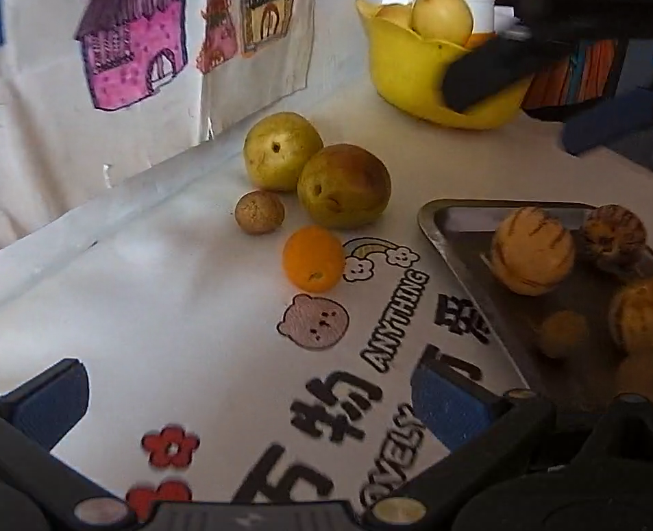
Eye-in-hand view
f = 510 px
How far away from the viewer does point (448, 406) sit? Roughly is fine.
Roughly 5 in
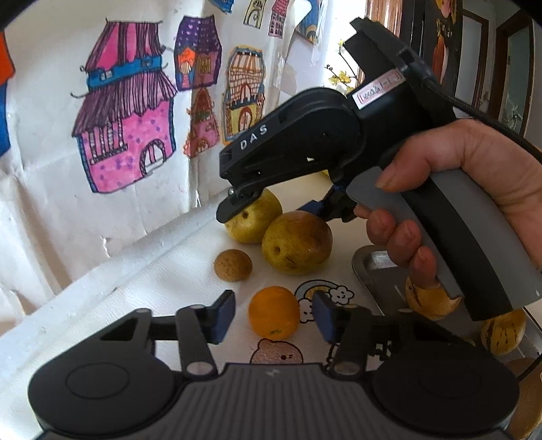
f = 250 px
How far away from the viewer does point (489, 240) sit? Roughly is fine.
Roughly 3 in
